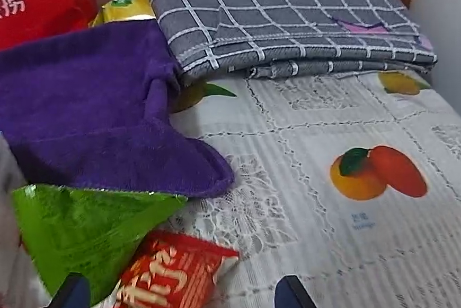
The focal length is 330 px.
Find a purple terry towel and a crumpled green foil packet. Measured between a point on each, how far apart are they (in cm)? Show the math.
Purple terry towel: at (49, 115), depth ≈ 26.9 cm
Crumpled green foil packet: at (86, 237), depth ≈ 13.7 cm
Difference in the image plane ≈ 11.8 cm
Depth difference = 26.9 − 13.7 = 13.2 cm
Straight-line distance = √(difference in the image plane² + depth difference²) = √(11.8² + 13.2²) = 17.7 cm
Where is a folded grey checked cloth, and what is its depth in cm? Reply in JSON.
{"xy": [276, 3], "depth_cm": 31.7}
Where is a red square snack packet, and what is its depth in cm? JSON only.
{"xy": [170, 296], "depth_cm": 13.4}
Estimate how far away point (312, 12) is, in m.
0.314
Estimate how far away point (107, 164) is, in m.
0.193
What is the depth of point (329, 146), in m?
0.218
